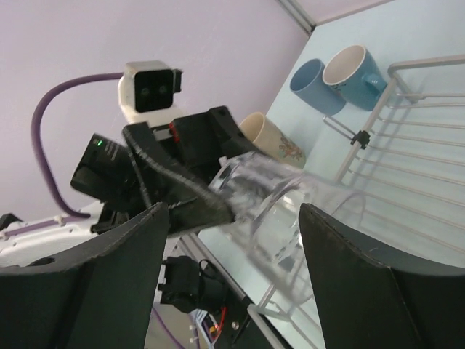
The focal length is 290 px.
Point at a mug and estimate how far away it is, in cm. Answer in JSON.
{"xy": [252, 125], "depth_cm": 58.0}
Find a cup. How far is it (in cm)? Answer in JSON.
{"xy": [351, 73], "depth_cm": 49.0}
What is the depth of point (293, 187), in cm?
17.3
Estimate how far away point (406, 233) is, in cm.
37.8
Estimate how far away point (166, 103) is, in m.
0.288
